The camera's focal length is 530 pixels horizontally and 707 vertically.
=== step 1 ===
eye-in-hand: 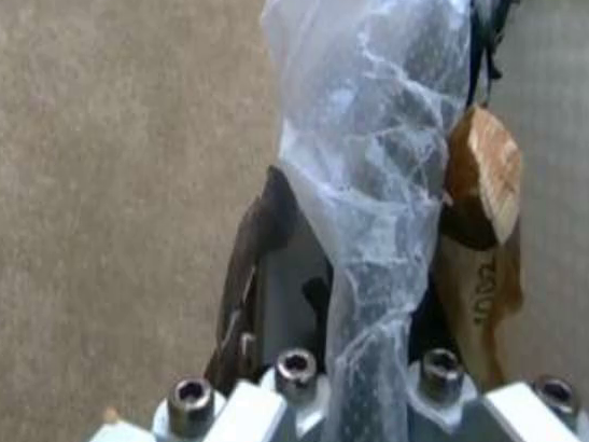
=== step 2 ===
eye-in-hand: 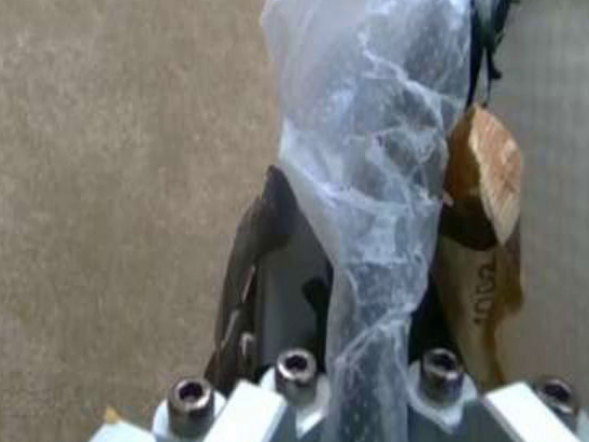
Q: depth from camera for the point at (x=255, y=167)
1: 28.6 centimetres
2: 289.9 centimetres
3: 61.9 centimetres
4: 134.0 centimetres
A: 3
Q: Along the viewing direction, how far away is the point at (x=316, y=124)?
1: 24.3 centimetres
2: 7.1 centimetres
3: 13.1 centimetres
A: 3
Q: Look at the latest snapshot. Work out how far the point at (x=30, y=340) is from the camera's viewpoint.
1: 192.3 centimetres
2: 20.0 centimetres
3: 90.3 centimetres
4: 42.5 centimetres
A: 4
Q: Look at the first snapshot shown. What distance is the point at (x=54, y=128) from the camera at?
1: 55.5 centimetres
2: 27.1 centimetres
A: 1
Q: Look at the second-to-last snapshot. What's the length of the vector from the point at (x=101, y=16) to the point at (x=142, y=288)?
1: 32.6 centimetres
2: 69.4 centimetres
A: 1
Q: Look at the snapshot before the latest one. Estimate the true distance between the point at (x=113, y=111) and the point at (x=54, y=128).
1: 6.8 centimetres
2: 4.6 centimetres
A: 1
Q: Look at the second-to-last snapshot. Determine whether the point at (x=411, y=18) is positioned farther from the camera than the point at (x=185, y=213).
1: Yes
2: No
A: 2
